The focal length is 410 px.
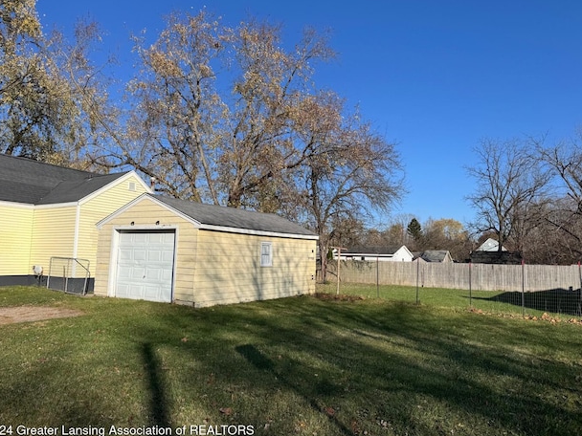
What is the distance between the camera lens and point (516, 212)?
35.1 m

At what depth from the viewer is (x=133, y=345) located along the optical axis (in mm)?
6821

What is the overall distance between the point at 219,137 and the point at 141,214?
36.5 ft

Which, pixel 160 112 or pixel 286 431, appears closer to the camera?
pixel 286 431

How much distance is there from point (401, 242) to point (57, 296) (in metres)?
63.3

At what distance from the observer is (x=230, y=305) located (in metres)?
12.3

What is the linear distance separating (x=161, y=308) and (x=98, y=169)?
650 inches

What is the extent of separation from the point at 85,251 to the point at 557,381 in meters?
15.2

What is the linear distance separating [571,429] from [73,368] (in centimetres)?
582

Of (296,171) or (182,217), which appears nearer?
(182,217)

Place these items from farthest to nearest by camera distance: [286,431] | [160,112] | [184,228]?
[160,112]
[184,228]
[286,431]

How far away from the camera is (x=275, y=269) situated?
1484cm

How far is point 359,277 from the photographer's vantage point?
2935 centimetres

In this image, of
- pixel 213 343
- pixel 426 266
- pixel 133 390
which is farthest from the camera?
pixel 426 266

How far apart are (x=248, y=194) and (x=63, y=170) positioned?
9.70 meters

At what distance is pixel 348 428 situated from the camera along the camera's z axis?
12.6ft

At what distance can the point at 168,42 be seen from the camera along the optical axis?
73.2ft

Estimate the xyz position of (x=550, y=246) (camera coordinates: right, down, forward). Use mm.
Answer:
(15817, 1717, 25065)

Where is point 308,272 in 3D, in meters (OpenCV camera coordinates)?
(0.72, 2.22, 16.85)

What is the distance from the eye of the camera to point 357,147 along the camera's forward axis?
925 inches

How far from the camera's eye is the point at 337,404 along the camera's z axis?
443 centimetres

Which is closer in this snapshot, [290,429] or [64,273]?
[290,429]

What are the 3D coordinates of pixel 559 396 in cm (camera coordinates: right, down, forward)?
(324, 216, 496)
